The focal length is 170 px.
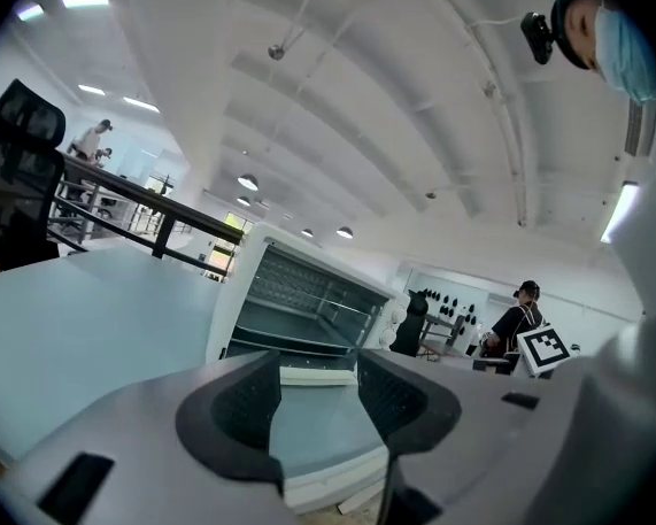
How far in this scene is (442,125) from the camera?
78.29 inches

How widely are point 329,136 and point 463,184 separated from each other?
286.6 cm

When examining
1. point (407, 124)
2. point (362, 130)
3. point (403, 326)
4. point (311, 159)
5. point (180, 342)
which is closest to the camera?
point (180, 342)

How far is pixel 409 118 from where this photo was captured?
2.064m

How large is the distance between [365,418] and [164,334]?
0.433m

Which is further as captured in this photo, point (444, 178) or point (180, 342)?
point (444, 178)

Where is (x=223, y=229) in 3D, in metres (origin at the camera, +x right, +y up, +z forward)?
(-0.501, 0.163, 0.752)

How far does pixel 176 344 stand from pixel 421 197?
4784mm

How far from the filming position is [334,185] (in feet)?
14.972

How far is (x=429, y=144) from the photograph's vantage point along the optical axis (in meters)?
2.357

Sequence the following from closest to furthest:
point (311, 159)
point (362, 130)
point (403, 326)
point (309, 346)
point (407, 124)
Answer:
point (309, 346), point (403, 326), point (407, 124), point (362, 130), point (311, 159)

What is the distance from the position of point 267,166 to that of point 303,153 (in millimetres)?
1241

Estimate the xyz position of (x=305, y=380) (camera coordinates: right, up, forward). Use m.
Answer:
(-0.044, -0.235, 0.301)

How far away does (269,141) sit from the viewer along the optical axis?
3.555 meters

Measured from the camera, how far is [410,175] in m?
3.394

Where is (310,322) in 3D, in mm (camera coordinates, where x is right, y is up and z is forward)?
(-57, -198, 555)

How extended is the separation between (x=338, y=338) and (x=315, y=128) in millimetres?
3920

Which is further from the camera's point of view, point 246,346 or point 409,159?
point 409,159

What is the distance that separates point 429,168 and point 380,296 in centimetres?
372.8

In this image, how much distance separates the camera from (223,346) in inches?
9.24

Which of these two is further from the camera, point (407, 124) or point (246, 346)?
point (407, 124)

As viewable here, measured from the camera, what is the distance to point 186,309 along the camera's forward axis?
0.370m

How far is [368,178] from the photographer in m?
4.008
